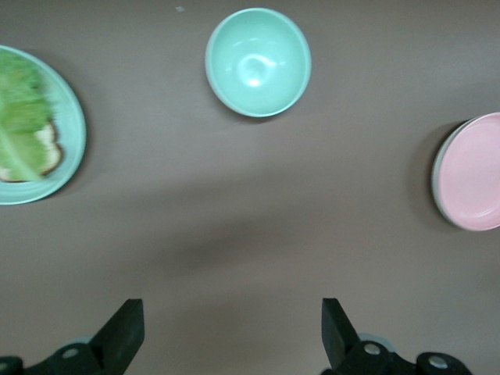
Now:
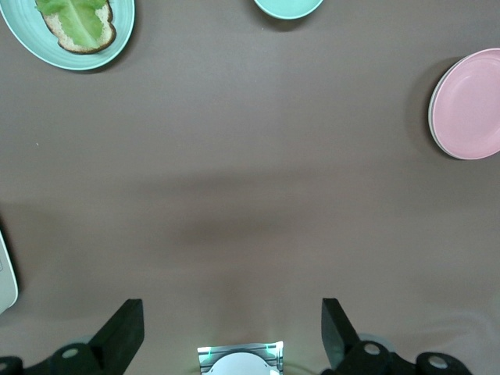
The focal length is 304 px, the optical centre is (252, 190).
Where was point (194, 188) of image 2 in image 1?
[180, 311]
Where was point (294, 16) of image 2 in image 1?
[271, 113]
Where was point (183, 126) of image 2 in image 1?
[158, 242]
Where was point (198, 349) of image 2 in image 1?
out of view
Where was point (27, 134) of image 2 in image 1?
out of view
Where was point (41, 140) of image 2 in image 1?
out of view
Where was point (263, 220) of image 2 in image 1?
[266, 332]
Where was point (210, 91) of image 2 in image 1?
[185, 200]
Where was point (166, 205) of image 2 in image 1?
[148, 335]
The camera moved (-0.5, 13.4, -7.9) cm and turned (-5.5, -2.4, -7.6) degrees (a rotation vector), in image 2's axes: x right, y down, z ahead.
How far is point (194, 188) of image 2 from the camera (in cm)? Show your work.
In image 1: (180, 311)
Lens distortion: small
With the camera's turn undone = (180, 311) rotated by (5.5, 2.4, 7.6) degrees = (182, 268)
Parallax in y = 268 - 188 = 80 px
Pixels from centre = 268 - 190 = 78 px
Depth = (focal length * move down - pixels from centre * move ahead) / parallax = (304 * 13.4 - 78 * (-7.9)) / 80 = (4073.6 - (-616.2)) / 80 = 4689.8 / 80 = 58.6 cm
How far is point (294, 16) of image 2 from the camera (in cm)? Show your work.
In image 1: (271, 113)
Lens distortion: small
With the camera's turn undone = (271, 113) rotated by (5.5, 2.4, 7.6) degrees = (297, 85)
Parallax in y = 85 - 16 = 69 px
Pixels from centre = 85 - 190 = -105 px
Depth = (focal length * move down - pixels from centre * move ahead) / parallax = (304 * 13.4 - (-105) * (-7.9)) / 69 = (4073.6 - 829.5) / 69 = 3244.1 / 69 = 47.0 cm
